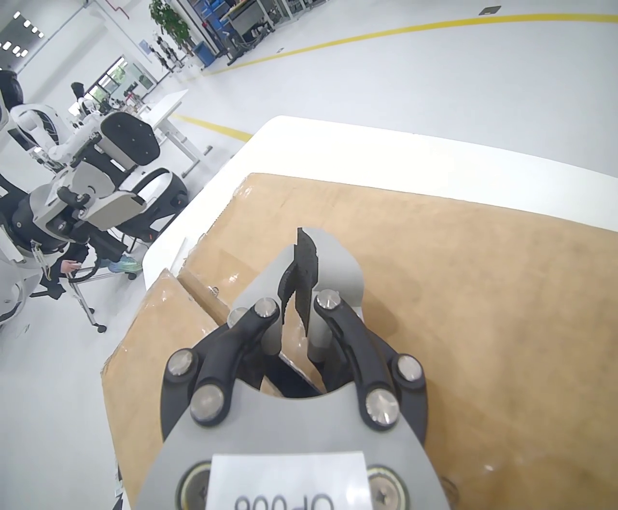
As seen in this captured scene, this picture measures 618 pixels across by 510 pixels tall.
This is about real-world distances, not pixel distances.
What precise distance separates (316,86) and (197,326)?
2.358m

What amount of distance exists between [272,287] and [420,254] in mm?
71

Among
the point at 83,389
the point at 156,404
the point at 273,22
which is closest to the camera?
the point at 156,404

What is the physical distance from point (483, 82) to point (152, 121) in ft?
6.995

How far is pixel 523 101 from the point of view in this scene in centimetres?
95.6

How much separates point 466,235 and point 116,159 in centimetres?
31.9

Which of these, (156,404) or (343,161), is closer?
(156,404)

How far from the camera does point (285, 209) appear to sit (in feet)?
0.591

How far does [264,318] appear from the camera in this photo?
79mm

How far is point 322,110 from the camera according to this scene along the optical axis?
1.735 metres

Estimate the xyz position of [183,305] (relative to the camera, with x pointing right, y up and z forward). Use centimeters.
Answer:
(-9.3, -4.6, 17.9)

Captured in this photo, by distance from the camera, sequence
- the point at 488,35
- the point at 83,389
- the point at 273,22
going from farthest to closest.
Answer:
the point at 273,22
the point at 83,389
the point at 488,35

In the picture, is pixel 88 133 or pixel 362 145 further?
pixel 88 133

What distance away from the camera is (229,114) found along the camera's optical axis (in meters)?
2.674

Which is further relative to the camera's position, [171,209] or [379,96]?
[171,209]

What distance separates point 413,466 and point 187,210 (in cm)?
73.1

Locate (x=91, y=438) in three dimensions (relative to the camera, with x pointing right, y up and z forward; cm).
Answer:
(-125.3, -113.9, 123.3)

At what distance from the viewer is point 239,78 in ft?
10.772

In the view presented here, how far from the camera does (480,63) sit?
3.921ft

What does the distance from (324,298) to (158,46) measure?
7.142m

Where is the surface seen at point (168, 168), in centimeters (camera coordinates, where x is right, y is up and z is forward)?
(-160.6, 93.2, 272.5)

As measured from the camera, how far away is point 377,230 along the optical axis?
0.422 ft

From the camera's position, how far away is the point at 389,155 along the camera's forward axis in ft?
1.219
